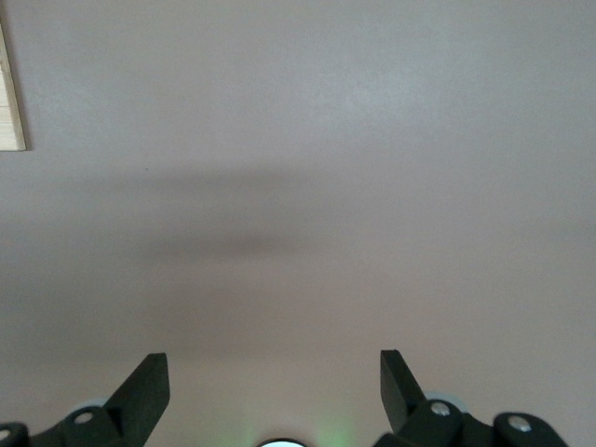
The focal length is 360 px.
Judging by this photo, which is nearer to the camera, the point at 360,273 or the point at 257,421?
the point at 360,273

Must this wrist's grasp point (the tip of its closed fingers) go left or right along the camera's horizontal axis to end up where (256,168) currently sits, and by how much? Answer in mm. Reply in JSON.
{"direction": "left", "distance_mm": 56}

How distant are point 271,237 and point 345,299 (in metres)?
0.164

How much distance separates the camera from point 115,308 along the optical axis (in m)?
0.622

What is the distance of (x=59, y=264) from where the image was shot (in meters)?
0.604

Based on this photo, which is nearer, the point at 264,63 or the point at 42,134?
the point at 264,63

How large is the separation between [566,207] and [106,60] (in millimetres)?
728

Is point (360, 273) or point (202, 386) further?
point (202, 386)

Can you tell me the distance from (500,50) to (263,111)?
34.6 centimetres

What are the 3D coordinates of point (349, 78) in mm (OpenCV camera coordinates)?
(71, -210, 516)

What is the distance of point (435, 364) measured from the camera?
634 mm

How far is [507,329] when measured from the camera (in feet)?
2.013

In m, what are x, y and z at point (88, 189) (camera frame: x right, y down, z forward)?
(-0.336, -0.056, 0.568)

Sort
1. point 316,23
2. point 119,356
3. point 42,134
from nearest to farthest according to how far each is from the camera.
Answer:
point 316,23 → point 42,134 → point 119,356

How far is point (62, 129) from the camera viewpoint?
0.545m

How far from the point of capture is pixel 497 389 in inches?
25.37

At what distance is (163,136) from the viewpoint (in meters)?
0.544

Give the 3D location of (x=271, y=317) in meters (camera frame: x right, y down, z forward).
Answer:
(-0.050, 0.158, 0.619)

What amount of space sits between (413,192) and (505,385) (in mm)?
399

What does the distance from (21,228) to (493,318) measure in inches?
31.59

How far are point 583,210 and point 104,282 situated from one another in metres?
0.786

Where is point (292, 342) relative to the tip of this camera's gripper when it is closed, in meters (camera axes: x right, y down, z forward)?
(-0.002, 0.146, 0.466)

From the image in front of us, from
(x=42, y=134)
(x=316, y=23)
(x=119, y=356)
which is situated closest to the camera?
(x=316, y=23)

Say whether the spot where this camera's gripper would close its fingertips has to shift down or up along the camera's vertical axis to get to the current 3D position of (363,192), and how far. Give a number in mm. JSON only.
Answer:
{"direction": "up", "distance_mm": 110}

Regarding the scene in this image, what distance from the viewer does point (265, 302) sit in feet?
2.007

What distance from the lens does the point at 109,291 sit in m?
0.614

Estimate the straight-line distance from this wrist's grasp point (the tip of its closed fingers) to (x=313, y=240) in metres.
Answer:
0.420
